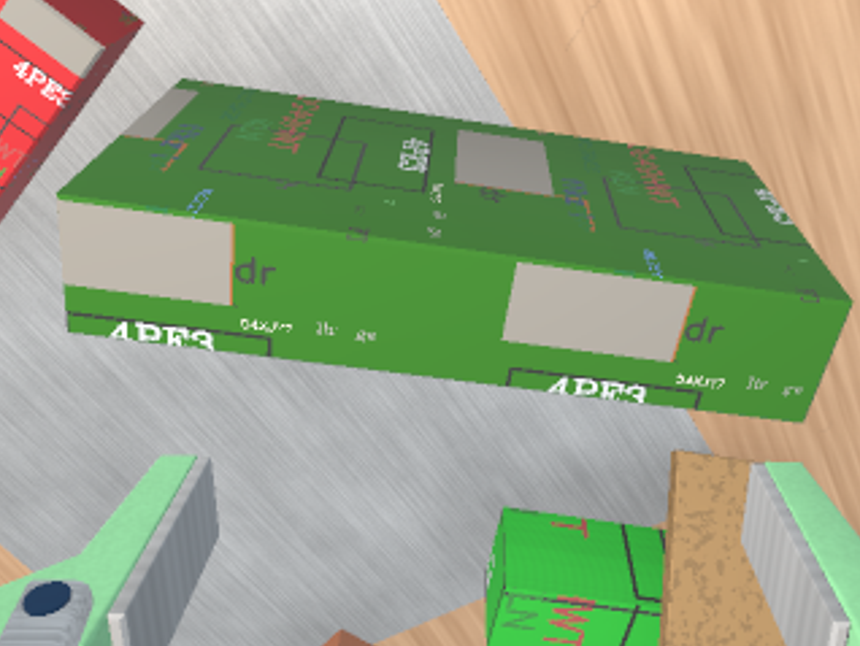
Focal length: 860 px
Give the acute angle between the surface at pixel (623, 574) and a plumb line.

Around 0°

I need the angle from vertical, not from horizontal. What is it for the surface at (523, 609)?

Around 90°

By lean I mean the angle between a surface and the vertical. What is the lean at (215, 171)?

Around 0°

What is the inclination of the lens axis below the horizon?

Around 58°

